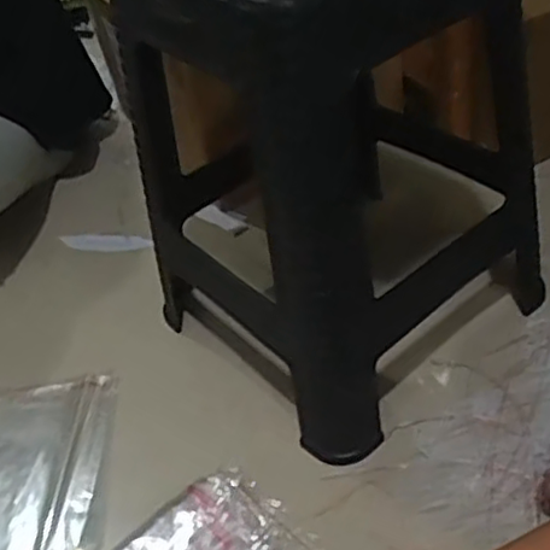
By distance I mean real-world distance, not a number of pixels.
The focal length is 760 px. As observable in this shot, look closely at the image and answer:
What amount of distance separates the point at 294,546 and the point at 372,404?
0.510 ft

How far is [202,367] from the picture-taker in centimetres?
91.4

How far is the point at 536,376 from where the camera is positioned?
32.23 inches

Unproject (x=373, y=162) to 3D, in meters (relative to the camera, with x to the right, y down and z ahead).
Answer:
(0.133, -0.152, 1.020)

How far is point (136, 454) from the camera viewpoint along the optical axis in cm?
84.8

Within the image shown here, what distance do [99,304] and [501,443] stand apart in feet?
1.816

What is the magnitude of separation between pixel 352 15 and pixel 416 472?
471 mm

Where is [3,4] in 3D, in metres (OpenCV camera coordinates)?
(-0.407, -0.406, 1.152)

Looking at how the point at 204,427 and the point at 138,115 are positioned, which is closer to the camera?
the point at 138,115

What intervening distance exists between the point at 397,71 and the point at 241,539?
619 millimetres

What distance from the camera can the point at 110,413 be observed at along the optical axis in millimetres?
889

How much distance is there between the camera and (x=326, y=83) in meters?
0.912

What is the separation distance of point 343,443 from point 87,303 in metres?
0.439

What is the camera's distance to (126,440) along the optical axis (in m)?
0.862

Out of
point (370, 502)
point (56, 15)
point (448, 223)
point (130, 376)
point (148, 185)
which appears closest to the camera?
point (370, 502)

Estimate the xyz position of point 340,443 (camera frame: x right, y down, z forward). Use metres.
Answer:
(0.068, 0.173, 0.790)

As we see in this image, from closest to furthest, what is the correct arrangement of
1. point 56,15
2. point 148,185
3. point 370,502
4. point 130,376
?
point 370,502, point 148,185, point 130,376, point 56,15

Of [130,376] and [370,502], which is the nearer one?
[370,502]

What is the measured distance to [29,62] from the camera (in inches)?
47.10

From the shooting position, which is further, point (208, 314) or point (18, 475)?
point (208, 314)

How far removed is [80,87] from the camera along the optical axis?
123.9 cm

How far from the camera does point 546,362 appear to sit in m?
0.827

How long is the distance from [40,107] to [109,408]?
0.575 meters
